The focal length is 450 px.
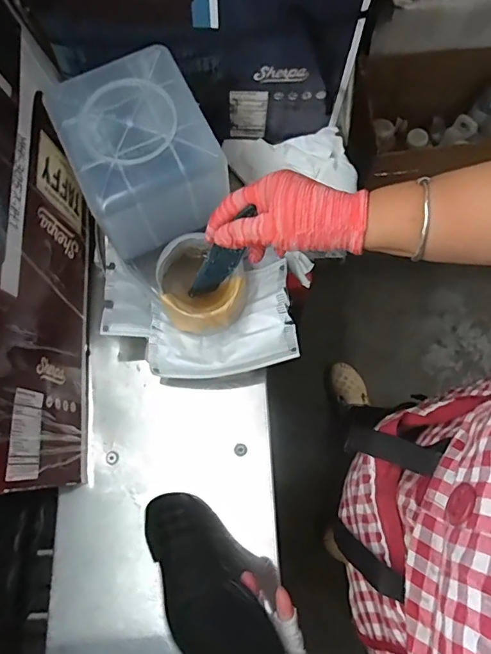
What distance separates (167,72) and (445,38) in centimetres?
93.3

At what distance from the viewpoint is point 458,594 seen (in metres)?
0.219

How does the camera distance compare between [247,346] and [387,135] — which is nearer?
[247,346]

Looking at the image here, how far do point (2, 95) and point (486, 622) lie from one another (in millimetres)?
537

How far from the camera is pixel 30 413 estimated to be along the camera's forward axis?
0.428 m

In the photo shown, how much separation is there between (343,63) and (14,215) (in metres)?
0.380

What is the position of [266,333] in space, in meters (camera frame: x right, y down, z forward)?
(0.023, 0.007, 0.503)

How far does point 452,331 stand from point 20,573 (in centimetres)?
121.5

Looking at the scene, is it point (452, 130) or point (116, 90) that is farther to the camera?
point (452, 130)

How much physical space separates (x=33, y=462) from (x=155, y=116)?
340 mm

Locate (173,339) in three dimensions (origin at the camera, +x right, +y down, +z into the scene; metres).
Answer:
(-0.083, 0.014, 0.520)

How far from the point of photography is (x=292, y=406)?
122.7 centimetres

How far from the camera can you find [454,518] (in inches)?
9.67

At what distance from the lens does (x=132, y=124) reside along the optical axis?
0.417 m

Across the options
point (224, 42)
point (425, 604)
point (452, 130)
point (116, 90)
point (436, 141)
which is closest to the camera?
point (425, 604)

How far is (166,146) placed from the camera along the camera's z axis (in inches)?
16.19

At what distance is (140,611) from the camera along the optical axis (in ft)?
1.554

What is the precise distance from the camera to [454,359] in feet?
4.265

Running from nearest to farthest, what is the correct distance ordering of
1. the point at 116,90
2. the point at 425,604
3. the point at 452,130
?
1. the point at 425,604
2. the point at 116,90
3. the point at 452,130

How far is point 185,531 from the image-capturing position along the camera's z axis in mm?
448

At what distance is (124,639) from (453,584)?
15.12 inches

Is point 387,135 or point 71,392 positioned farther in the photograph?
point 387,135

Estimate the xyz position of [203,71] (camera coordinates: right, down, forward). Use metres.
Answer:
(-0.046, -0.281, 0.499)
